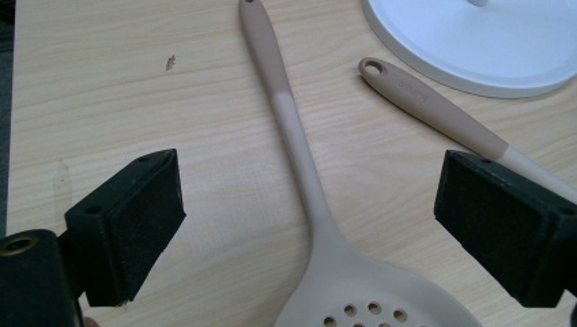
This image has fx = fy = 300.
What's the camera depth reading for the beige perforated skimmer near (x=306, y=176)?
A) 114 mm B) 185 mm C) 71 mm
=> B
What's the camera's distance to the surface at (x=86, y=262)?
A) 45 mm B) 96 mm C) 66 mm
=> C
Give me the range from the camera to the surface at (x=59, y=172).
A) 405 mm B) 87 mm C) 187 mm
=> C
What's the depth to the surface at (x=302, y=22)?
A) 260 mm B) 471 mm
=> A
